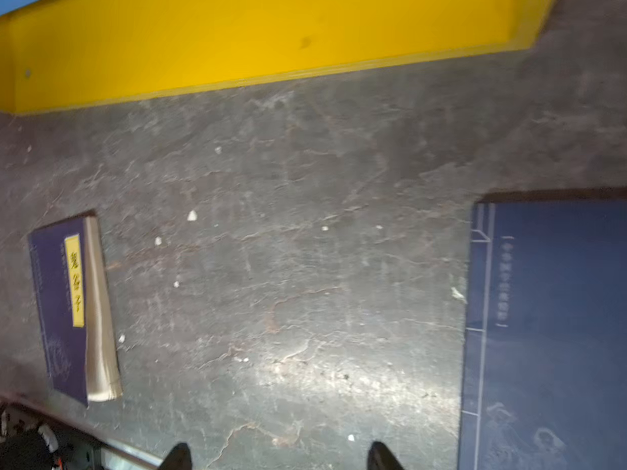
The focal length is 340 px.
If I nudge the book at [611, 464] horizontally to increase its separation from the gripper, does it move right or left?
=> Right
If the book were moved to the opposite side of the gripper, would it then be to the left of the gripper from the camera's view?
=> Yes
